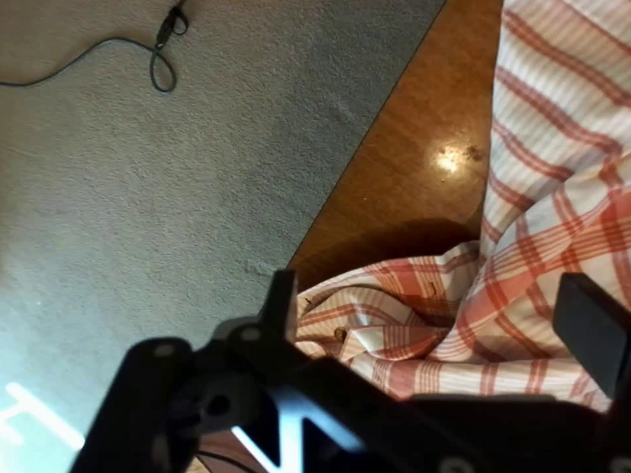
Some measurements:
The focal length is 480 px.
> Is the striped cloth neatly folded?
No, it's crumpled.
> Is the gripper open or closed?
It's open.
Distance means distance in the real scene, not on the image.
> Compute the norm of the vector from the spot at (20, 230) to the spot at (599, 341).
201.5 centimetres
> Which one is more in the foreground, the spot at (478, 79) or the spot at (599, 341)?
Looks like the spot at (599, 341).
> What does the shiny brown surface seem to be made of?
It seems to be made of polished wood.
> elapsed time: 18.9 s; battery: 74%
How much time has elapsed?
The elapsed time is 18.9 s.
